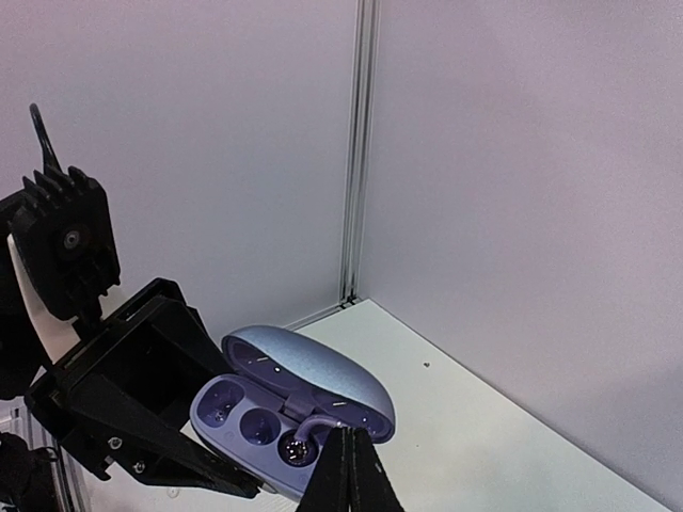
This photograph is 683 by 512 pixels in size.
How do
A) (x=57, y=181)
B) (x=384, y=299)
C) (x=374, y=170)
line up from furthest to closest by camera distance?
(x=384, y=299)
(x=374, y=170)
(x=57, y=181)

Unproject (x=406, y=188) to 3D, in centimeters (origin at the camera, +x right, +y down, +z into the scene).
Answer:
(12.0, -12.8, 68.2)

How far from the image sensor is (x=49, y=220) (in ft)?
0.293

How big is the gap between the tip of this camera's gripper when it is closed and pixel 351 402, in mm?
13

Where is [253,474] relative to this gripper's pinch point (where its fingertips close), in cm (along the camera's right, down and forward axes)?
(-2.9, 1.6, 0.4)

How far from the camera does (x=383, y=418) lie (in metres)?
0.101

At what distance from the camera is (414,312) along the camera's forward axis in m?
0.756

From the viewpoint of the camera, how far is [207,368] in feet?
0.447

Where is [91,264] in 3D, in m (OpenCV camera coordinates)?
(-0.093, 0.003, 0.113)

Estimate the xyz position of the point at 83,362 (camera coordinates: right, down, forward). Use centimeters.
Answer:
(-11.2, 4.6, 12.5)

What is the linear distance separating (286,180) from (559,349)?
56.8 centimetres

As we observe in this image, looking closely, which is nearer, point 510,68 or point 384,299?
point 510,68

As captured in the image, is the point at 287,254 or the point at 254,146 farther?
the point at 287,254

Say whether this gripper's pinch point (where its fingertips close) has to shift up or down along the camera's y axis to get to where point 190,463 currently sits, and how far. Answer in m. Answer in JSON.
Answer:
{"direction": "down", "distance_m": 0.019}

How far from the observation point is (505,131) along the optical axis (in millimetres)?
490

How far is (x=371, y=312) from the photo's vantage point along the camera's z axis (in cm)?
83.0

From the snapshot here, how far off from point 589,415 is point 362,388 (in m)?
0.597

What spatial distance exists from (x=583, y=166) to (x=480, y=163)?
17.0 cm

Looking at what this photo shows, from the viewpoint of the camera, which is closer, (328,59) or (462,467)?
(462,467)

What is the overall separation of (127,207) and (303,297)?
45.0cm

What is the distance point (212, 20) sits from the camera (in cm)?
45.3

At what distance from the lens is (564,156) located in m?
0.428

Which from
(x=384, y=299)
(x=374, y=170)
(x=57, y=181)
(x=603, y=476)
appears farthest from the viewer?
(x=384, y=299)

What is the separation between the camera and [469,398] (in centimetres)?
60.8

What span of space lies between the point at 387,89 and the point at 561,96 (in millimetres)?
335

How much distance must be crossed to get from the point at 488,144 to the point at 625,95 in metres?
0.230

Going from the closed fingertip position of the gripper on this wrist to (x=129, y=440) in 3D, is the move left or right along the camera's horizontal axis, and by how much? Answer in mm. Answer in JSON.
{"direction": "left", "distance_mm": 81}
